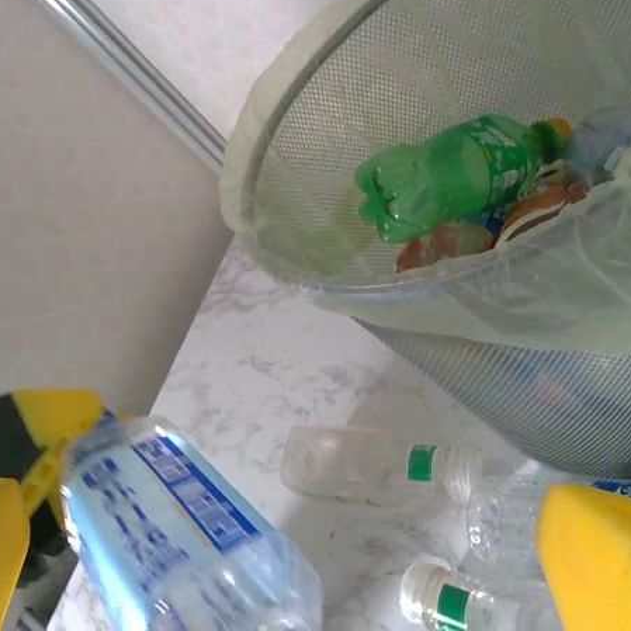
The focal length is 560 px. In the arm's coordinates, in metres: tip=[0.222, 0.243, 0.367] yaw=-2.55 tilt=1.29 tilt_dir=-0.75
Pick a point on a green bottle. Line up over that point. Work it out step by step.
Green bottle: pixel (449, 170)
Spot straight below the gripper: below the image
Gap right in the image ~ 0.019 m
Gap up in the image ~ 0.262 m
Image right, in the arm's axes = (cos(yaw), sin(yaw)) = (cos(-2.55), sin(-2.55)) = (-0.830, -0.558)
Image up, in the arm's axes = (-sin(yaw), cos(yaw)) = (0.558, -0.830)
Move = gap right * image right + gap up * image up = 0.019 * (-0.830, -0.558) + 0.262 * (0.558, -0.830) = (0.130, -0.228) m
Target = tip + move = (0.222, 0.243) + (0.130, -0.228) = (0.352, 0.015) m
Distance to move = sqrt(0.130**2 + (-0.228)**2) = 0.262 m
Lined up before the move (within 0.02 m)? 0.262 >= 0.02, so no
